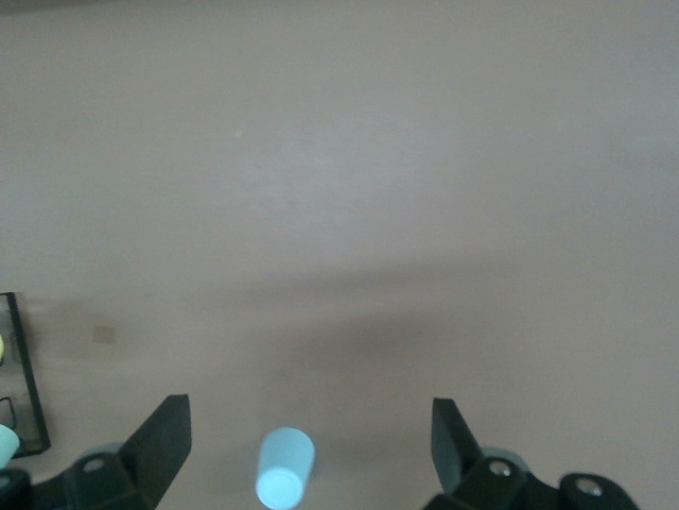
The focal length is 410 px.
Q1. depth from camera for the light blue cup at pixel column 289, row 452
Measure in cm. Answer in a sentence.
A1. It's 52.9 centimeters away.

Q2. I need to center on the light blue cup at pixel column 289, row 452. Shift left or right? Tell me briefly.
A2. Hmm, left.

Q3. Camera frame question: should the TCP go up or down to point at the light blue cup at pixel column 289, row 452? Answer in a sentence.
A3. Move the hand down.

